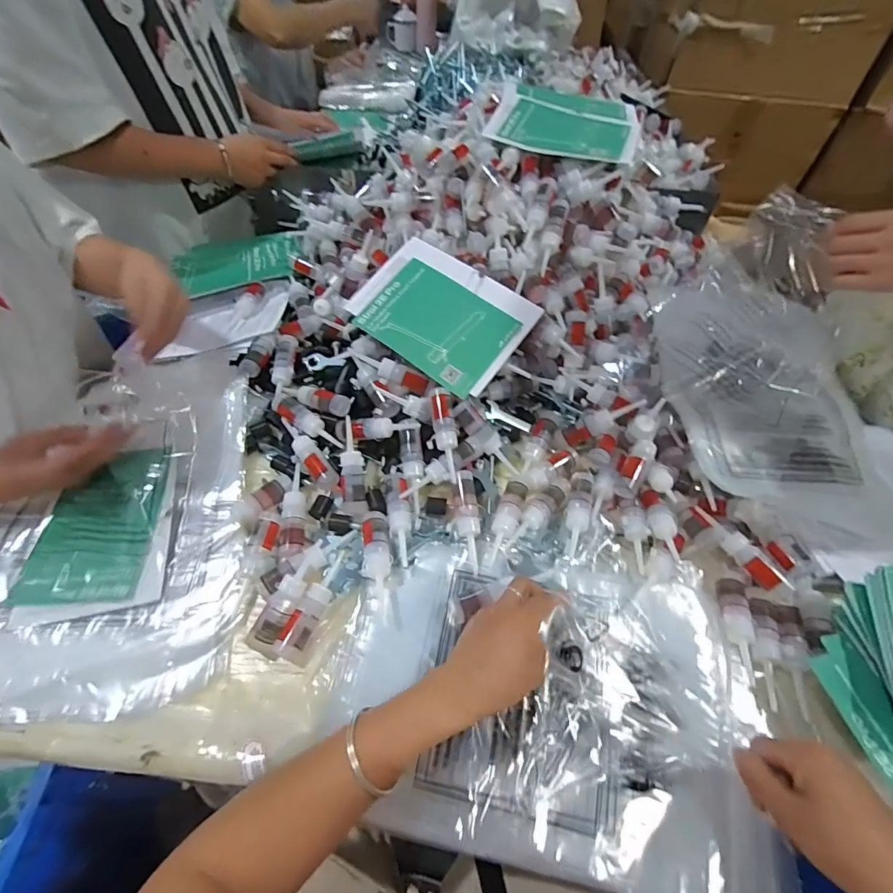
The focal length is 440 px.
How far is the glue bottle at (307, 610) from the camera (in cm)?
43.6
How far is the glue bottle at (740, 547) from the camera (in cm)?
45.7
